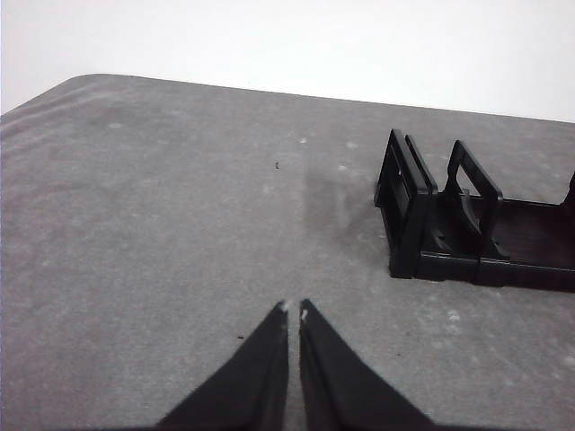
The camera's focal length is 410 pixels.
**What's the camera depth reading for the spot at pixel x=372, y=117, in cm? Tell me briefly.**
Looks like 65.0 centimeters.

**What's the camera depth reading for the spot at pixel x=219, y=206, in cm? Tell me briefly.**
Looks like 38.7 centimeters.

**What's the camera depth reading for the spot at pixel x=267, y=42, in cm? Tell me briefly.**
Looks like 67.6 centimeters.

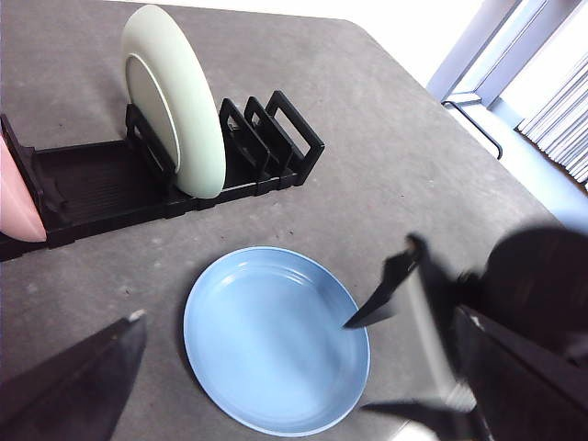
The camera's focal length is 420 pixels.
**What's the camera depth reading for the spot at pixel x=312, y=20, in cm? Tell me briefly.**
Looks like 103.0 centimeters.

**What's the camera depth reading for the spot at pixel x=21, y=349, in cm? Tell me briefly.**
Looks like 34.6 centimeters.

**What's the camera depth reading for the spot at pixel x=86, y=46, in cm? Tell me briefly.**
Looks like 62.4 centimeters.

